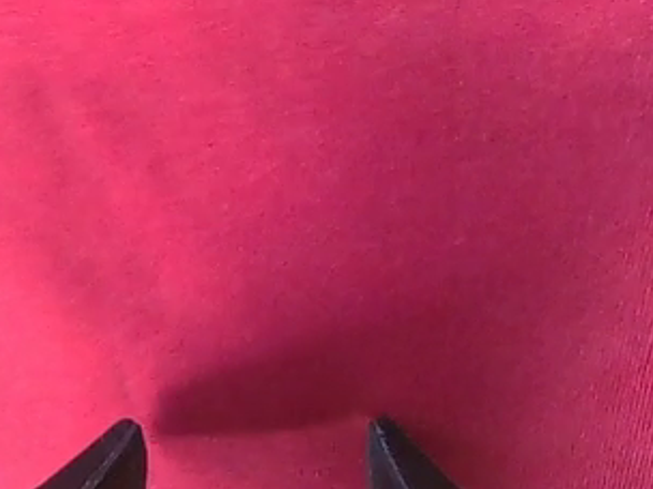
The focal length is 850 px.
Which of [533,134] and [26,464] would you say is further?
[26,464]

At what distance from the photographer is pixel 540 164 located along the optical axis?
119 mm

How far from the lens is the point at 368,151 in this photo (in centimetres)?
12.5

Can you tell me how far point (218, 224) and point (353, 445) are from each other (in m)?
0.046

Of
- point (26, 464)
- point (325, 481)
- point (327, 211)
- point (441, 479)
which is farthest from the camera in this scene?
point (26, 464)

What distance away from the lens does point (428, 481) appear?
109 mm

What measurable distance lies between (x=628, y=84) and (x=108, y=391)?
10.6cm

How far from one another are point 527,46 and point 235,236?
0.053 m

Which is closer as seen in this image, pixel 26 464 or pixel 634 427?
pixel 634 427

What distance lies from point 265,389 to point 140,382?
25 mm

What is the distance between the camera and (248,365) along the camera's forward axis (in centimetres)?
14.7

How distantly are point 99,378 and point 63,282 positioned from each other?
2.1cm

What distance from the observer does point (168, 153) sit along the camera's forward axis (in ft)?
0.440

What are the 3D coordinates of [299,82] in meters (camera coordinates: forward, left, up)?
(0.124, 0.004, 0.023)

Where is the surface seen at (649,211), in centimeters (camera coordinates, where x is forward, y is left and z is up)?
(11.7, -4.4, 0.4)

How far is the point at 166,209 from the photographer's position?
0.138 m

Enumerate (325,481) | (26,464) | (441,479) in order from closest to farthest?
(441,479) < (325,481) < (26,464)

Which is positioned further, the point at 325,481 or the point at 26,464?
the point at 26,464

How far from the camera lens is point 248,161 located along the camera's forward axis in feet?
0.429

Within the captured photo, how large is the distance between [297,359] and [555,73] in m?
0.062

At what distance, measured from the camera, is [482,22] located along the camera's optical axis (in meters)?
0.114

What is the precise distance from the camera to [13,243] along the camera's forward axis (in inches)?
5.96

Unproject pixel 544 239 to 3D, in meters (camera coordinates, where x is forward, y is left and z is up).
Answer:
(0.123, -0.031, 0.001)
